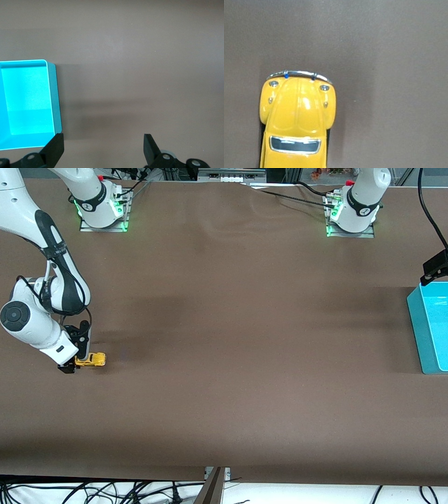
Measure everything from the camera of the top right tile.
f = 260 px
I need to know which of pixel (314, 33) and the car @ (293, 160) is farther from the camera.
Pixel (314, 33).

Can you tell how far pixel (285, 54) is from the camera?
17.3 cm.

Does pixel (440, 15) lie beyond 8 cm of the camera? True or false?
True.

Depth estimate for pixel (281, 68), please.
17.3 cm.

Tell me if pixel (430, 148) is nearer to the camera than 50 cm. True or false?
True.

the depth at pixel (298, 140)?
14.8 cm.

